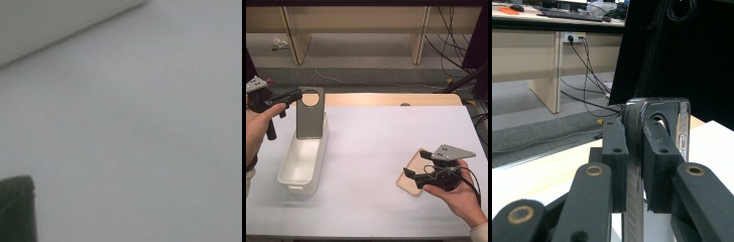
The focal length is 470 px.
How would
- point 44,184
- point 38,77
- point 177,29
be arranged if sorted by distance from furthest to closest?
point 177,29
point 38,77
point 44,184

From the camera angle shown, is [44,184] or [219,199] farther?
[44,184]

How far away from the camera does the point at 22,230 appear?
9.0 cm

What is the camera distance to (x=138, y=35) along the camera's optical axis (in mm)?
394

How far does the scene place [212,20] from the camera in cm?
39.9

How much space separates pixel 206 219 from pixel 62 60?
0.189 m

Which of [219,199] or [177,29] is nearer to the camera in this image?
[219,199]

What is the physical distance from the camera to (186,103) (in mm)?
322

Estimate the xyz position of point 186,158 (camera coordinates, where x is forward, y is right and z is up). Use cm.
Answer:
(28.3, 4.0, -2.2)

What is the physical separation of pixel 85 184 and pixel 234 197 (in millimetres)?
86

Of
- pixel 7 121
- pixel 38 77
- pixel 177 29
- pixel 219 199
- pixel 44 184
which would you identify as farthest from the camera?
pixel 177 29

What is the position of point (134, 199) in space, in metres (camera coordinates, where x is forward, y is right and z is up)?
(0.265, 0.008, -0.044)

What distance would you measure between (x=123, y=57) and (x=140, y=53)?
14 mm

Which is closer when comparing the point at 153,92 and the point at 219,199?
the point at 219,199

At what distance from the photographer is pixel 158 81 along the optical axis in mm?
345

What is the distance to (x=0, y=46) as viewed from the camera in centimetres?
36.7

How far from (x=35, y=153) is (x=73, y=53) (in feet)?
0.361

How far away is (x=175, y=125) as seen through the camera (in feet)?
1.008

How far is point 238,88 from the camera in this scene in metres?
0.327

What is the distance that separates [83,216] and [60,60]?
15.9cm

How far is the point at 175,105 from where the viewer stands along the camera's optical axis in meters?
0.323

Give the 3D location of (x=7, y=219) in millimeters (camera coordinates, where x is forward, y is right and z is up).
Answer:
(84, -20, -17)
